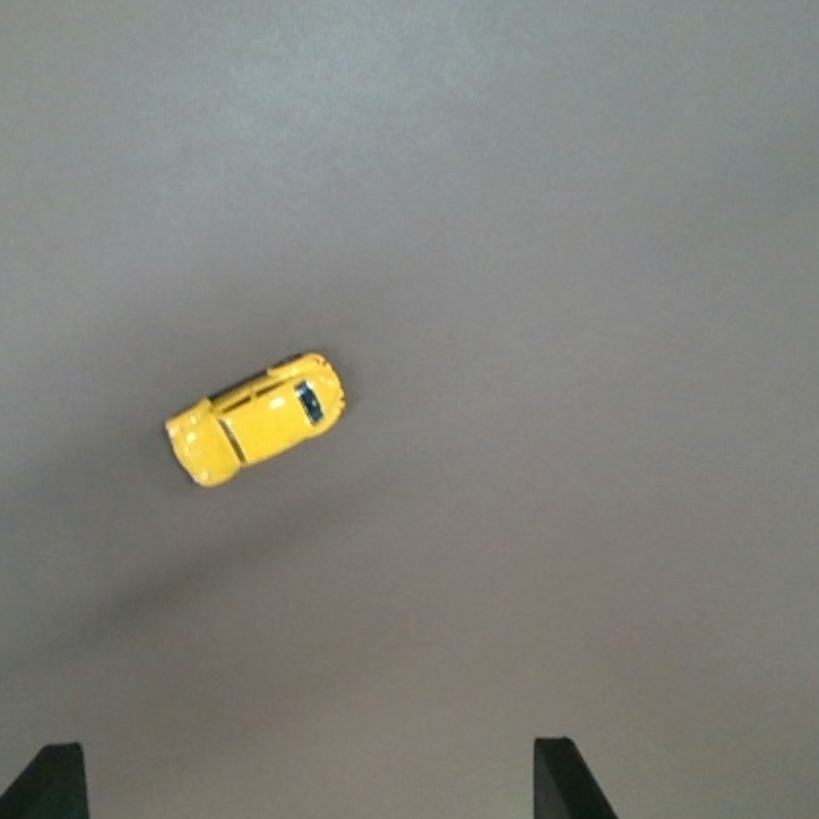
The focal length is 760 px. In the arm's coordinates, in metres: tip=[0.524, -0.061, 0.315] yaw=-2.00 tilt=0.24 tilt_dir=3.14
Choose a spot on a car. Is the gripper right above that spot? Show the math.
Car: pixel (258, 421)
Going straight down, the gripper lands at: (288, 413)
Gap right in the picture: about -0.017 m
Gap up in the picture: about -0.003 m
Picture right, in the arm's axes = (cos(yaw), sin(yaw)) = (cos(-2.00), sin(-2.00)) = (-0.416, -0.909)
Picture up, in the arm's axes = (-sin(yaw), cos(yaw)) = (0.909, -0.416)
Move = gap right * picture right + gap up * picture up = -0.017 * (-0.416, -0.909) + (-0.003) * (0.909, -0.416) = (0.004, 0.017) m
New position = tip + move = (0.524, -0.061) + (0.004, 0.017) = (0.528, -0.044) m
Distance to move = sqrt(0.004^2 + 0.017^2) = 0.017 m
Lined up (within 0.02 m)? 0.017 < 0.02, so yes
